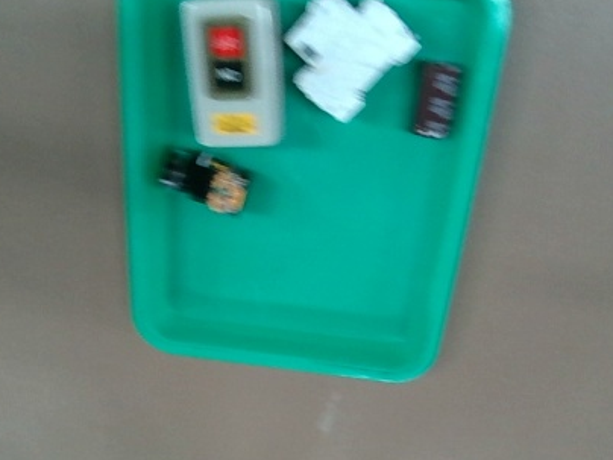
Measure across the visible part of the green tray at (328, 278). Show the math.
True size ≈ 26.1 cm
Edge pixels: (123, 139), (477, 175)
Size in the image = √((477 − 123)² + (175 − 139)²) = 356 px
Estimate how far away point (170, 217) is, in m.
0.486
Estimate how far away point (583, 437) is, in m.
0.538
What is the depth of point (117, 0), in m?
0.392
